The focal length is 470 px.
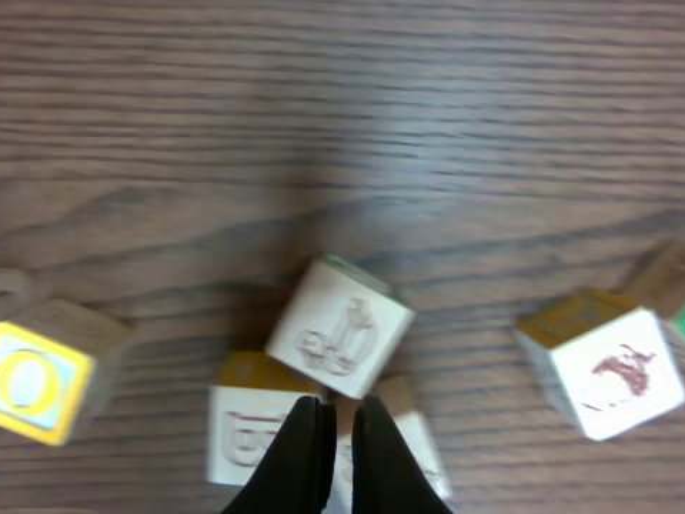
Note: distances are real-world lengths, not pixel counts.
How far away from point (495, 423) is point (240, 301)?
9.9 cm

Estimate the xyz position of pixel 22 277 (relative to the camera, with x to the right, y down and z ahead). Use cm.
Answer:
(-10.8, 0.7, 15.2)

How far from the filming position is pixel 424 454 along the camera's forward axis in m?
0.134

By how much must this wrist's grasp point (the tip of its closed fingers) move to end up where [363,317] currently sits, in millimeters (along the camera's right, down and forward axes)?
(10, -17, 34)

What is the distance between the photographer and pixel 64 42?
146 mm

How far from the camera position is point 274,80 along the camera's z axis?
0.488 ft

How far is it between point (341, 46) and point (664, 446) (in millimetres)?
179

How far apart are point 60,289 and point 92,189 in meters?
0.036

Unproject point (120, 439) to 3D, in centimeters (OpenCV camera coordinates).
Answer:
(-8.0, 6.5, 16.3)

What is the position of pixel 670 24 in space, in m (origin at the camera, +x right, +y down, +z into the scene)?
(0.104, -0.074, 0.150)

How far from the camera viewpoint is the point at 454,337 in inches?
6.32

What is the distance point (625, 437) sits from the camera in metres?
0.167

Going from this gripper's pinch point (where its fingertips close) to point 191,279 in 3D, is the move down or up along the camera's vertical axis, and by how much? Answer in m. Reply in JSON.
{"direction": "up", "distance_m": 0.026}

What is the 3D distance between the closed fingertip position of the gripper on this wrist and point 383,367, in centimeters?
6.9

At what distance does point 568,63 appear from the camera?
5.90 inches

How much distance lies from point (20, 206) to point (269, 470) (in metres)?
0.139

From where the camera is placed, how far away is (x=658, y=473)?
16.9 cm

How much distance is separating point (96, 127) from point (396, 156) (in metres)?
0.099

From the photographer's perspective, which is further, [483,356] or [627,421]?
[483,356]

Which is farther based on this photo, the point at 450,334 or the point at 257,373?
the point at 450,334

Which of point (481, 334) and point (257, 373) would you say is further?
point (481, 334)

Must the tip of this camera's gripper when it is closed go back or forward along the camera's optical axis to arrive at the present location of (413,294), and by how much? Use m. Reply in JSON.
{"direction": "forward", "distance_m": 0.063}

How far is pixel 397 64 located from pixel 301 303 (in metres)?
0.082

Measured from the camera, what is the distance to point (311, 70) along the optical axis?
0.488 ft

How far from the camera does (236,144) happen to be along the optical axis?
0.151 metres
